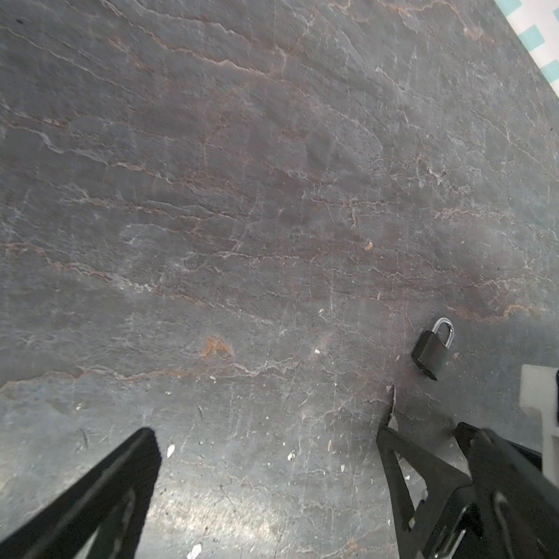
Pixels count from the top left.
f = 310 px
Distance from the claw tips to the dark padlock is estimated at 21.3 cm.
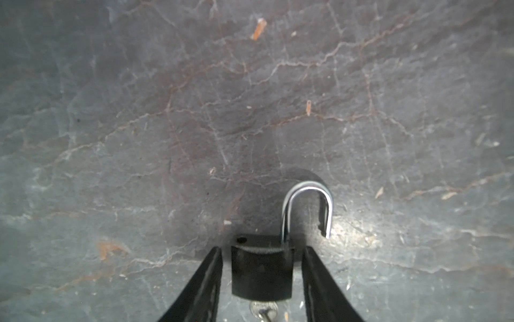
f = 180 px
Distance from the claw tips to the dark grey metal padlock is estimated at 1.2 cm.
